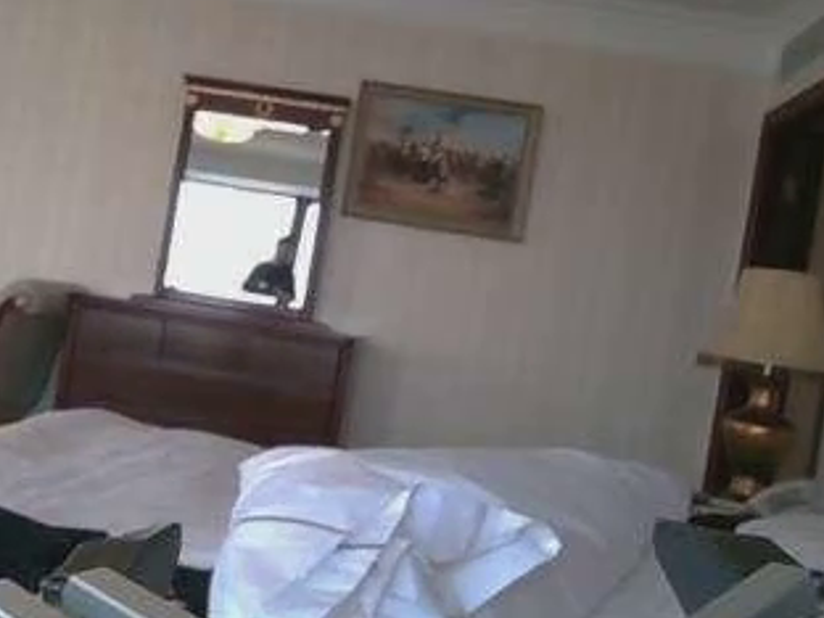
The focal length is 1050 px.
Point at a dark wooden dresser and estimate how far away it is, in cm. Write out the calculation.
Location: (233, 371)
Endpoints: (68, 343), (343, 393)
Apparent size = sqrt((343 - 68)**2 + (393 - 343)**2) = 280 px
True size ~ 107.4 cm
Distance = focal length * true size / apparent size = 1050 * 107.4 / 280 = 402.8 cm
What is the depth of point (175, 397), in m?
3.966
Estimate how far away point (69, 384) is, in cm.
399.4
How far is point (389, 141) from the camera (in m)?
4.375
